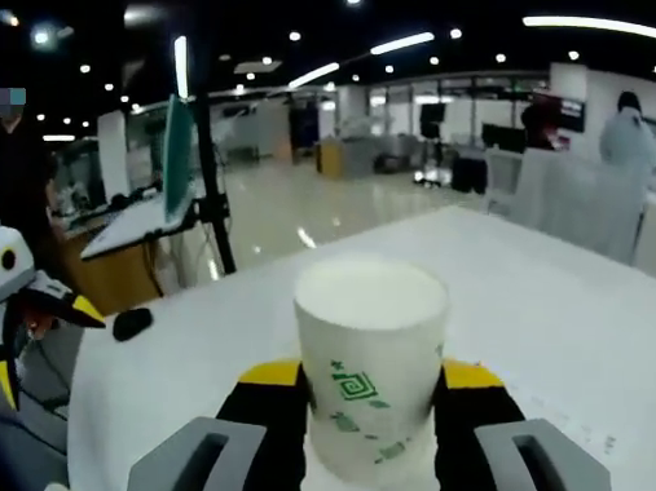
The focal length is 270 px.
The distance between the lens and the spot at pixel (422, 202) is 3.7 metres.
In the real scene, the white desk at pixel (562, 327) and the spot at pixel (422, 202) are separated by 3.6 metres, point to point.
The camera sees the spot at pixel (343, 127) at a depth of 5.3 metres.
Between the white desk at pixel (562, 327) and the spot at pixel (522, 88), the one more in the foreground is the white desk at pixel (562, 327).
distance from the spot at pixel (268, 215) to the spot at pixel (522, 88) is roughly 5.0 metres
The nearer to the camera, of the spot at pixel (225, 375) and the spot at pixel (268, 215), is the spot at pixel (225, 375).
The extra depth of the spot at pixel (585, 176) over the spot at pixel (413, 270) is 0.4 metres.
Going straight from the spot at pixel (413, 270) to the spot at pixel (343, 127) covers 5.8 metres.
